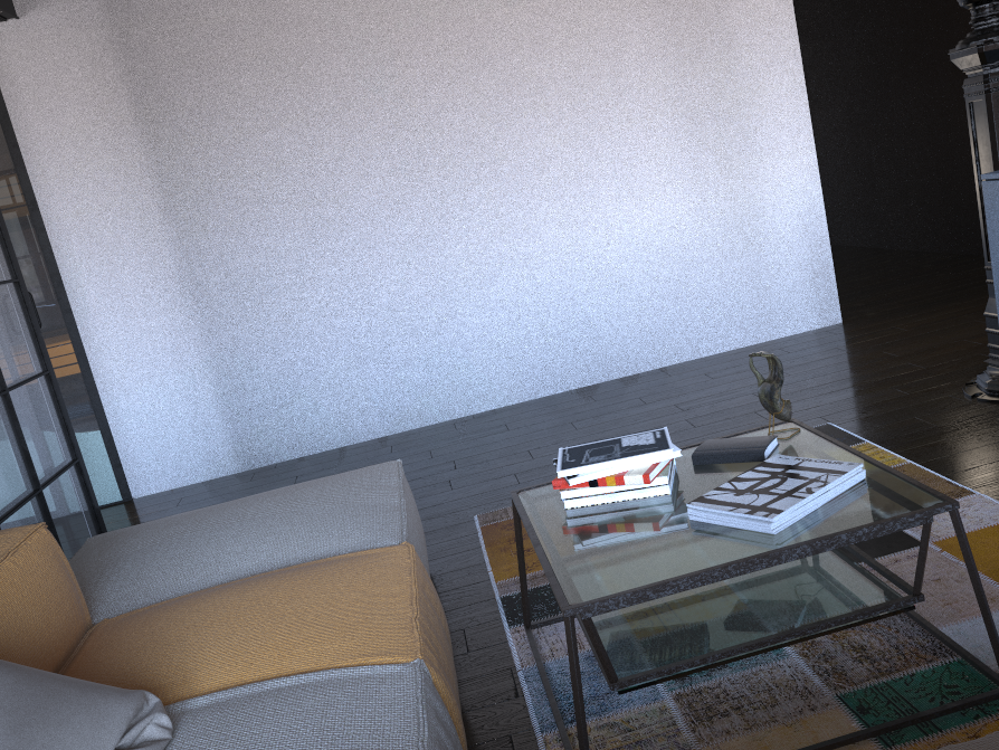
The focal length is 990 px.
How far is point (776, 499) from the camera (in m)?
2.015
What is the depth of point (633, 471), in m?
2.303
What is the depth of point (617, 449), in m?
2.300
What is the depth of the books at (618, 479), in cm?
232.2
